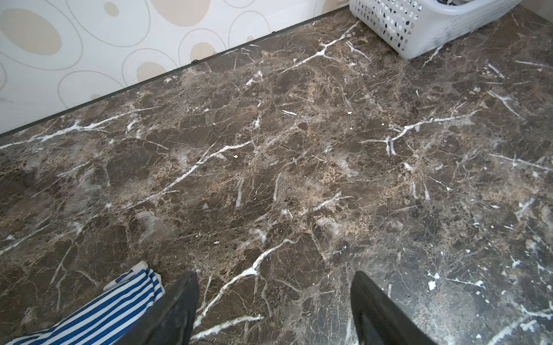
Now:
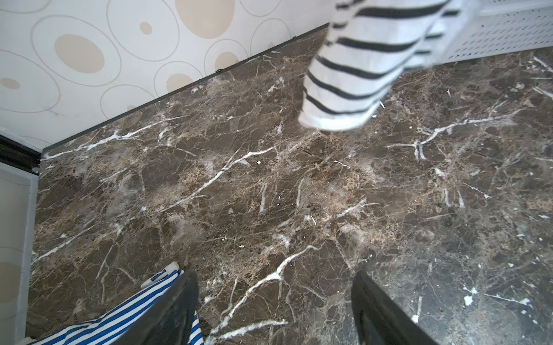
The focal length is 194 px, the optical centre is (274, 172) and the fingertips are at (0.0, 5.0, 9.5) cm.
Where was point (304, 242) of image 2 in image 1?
[281, 236]
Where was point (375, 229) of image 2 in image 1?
[349, 221]
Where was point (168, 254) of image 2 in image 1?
[136, 253]
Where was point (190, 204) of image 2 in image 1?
[161, 200]
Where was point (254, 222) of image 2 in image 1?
[230, 217]
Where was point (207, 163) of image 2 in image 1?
[181, 157]
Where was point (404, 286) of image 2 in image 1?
[375, 275]
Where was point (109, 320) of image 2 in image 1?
[64, 329]
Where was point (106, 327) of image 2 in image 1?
[61, 336]
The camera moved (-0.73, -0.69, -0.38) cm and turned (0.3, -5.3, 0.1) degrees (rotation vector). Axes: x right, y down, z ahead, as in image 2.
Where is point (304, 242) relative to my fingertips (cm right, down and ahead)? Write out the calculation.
Match in image 1: (281, 236)
Lens distortion: small
Corrected for the turn = (281, 236) rotated by (-0.3, 5.3, -0.1) degrees = (299, 238)
Parallax in x = 299 - 304 = -5 px, too small to triangulate
Depth ≈ 25.6 cm
Right of the camera ≈ 4.1 cm
Down from the camera ≈ 8.7 cm
From the fingertips = (right, down, depth) - fingertips = (4.1, 8.7, 25.6) - (0.0, 5.0, 9.5) = (4.1, 3.7, 16.1) cm
Between the fingers? no
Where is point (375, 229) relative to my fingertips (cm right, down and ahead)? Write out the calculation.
Match in image 1: (349, 221)
Lens distortion: small
Corrected for the turn = (349, 221) rotated by (-0.3, 5.3, -0.1) degrees = (371, 224)
Parallax in y = 224 - 229 = -5 px, too small to triangulate
Depth ≈ 25.3 cm
Right of the camera ≈ 13.2 cm
Down from the camera ≈ 7.0 cm
From the fingertips = (right, down, depth) - fingertips = (13.2, 7.0, 25.3) - (0.0, 5.0, 9.5) = (13.2, 2.0, 15.8) cm
Between the fingers? no
